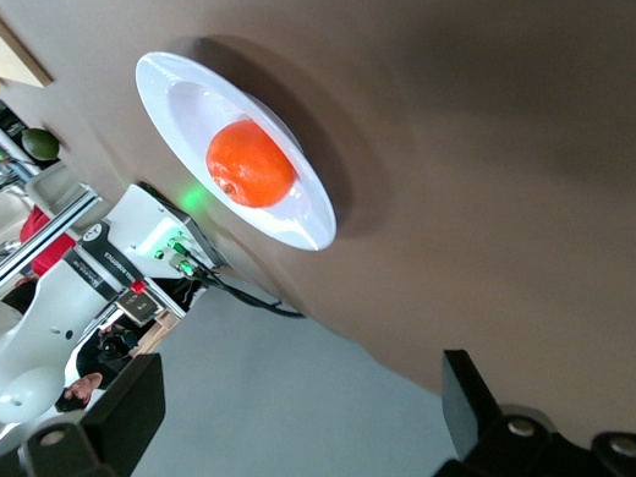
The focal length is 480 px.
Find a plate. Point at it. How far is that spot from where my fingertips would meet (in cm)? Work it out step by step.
Where the fingertips would meet: pixel (304, 357), depth ≈ 16.4 cm
Plate: pixel (179, 96), depth ≈ 41.0 cm
Forward = object depth - fingertip depth = 41.0 - 16.4 = 24.6 cm
Right of the fingertips ≈ -12.5 cm
Down from the fingertips ≈ -13.7 cm
Total distance = sqrt(forward^2 + right^2 + down^2) = sqrt(24.6^2 + (-12.5)^2 + (-13.7)^2) = 30.8 cm
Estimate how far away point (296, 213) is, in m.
0.432
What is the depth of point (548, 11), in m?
0.187
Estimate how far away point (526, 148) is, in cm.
24.4
